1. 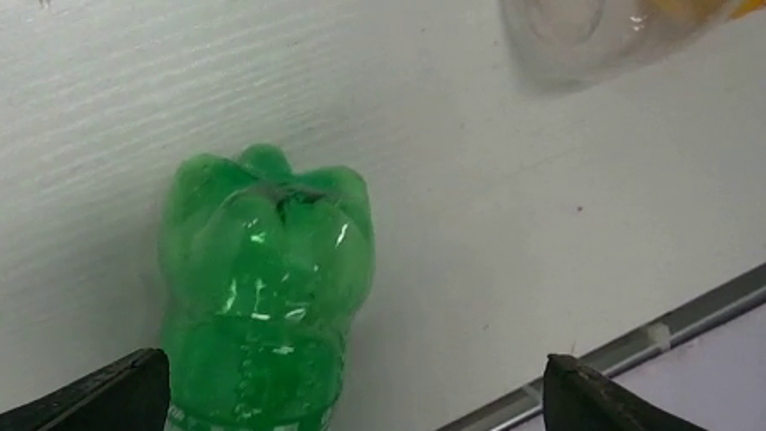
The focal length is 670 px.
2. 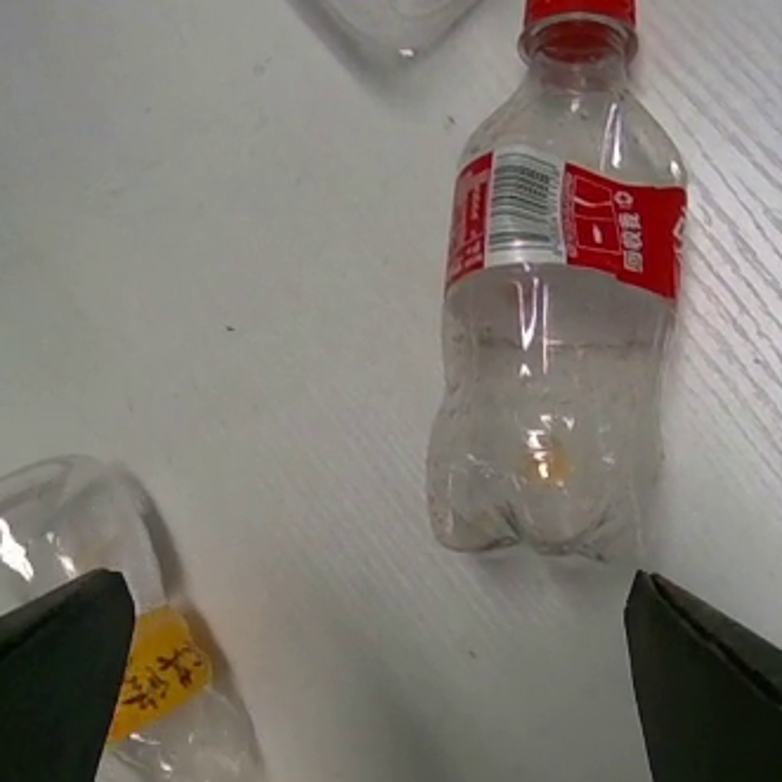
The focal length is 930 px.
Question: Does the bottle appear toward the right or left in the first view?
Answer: Left.

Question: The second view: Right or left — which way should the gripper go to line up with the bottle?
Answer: Right.

